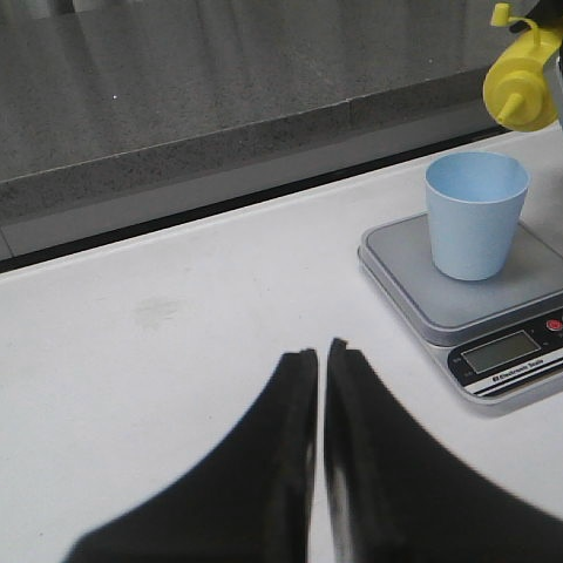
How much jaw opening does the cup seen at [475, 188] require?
Around 6.4 centimetres across.
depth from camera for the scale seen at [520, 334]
It's roughly 43.1 centimetres from the lens.
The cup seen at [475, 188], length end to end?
My estimate is 10.0 centimetres.
